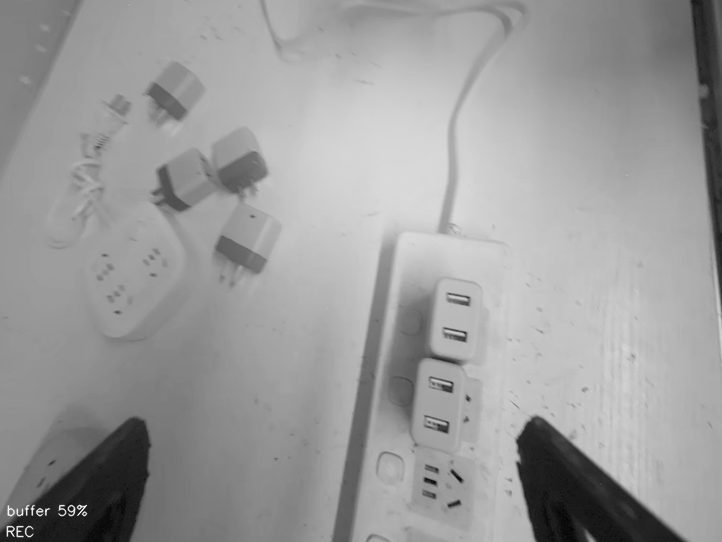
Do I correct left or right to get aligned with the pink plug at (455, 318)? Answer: Going by the photo, right.
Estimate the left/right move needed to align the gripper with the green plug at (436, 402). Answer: Estimate: 5.6 cm to the right.
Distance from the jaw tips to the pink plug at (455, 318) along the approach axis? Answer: Roughly 9.9 cm ahead of the tips.
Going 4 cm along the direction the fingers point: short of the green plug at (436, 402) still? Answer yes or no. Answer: Yes
